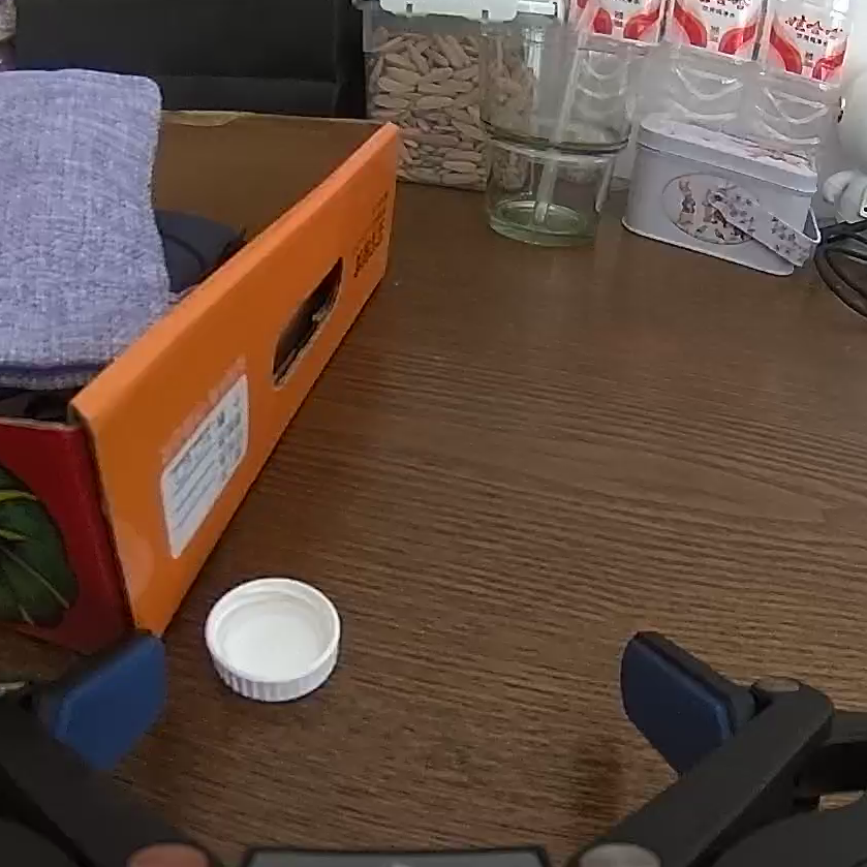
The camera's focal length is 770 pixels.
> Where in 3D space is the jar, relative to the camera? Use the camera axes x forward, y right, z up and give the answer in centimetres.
(41.3, 3.0, 21.8)
